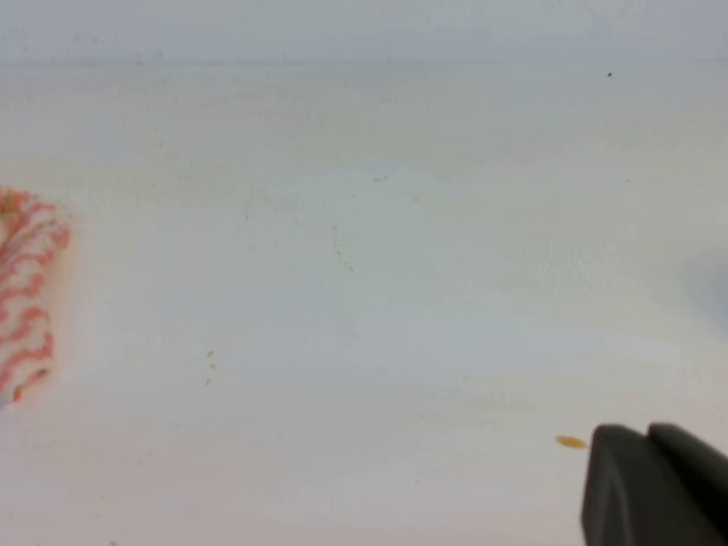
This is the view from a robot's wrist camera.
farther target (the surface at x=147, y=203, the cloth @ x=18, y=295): surface at x=147, y=203
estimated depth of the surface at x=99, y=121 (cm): 44.7
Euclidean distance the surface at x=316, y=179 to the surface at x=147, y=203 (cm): 9.5
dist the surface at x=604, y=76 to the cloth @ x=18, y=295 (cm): 41.2
